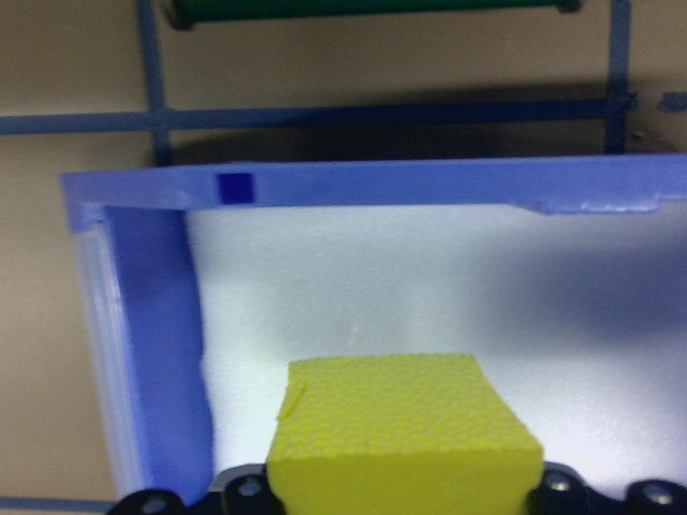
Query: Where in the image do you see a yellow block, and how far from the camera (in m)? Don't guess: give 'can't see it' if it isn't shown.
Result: (402, 433), 0.120 m
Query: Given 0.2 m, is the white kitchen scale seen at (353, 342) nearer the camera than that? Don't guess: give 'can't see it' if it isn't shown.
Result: can't see it
